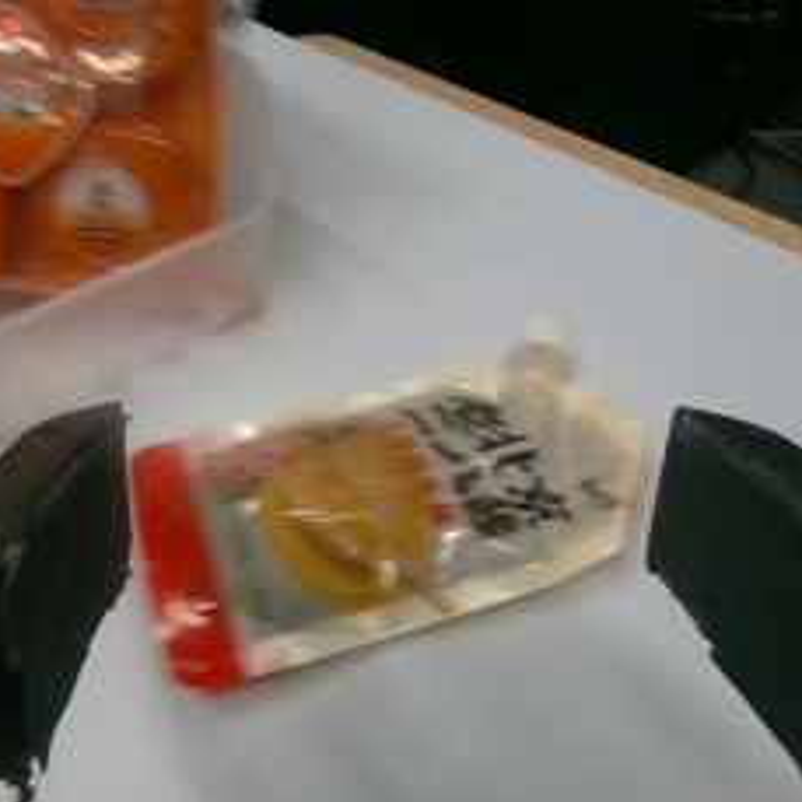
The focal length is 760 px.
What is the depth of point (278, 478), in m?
0.232
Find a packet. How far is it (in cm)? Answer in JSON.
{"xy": [355, 520], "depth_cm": 22.1}
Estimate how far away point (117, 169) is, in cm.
28.4
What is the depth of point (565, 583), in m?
0.224
